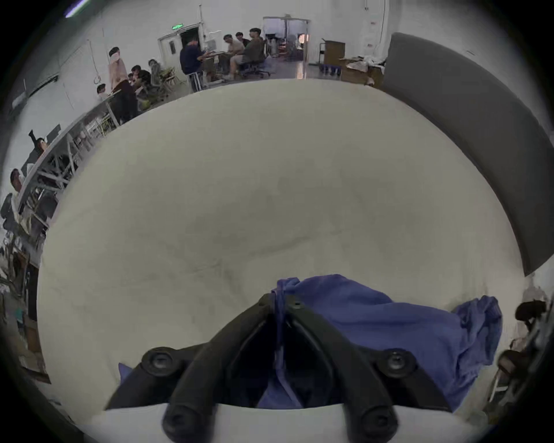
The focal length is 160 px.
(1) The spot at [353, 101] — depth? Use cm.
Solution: approx. 47.9 cm
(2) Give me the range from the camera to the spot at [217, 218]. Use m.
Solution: approx. 0.209 m
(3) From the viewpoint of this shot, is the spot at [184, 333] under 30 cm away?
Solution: yes
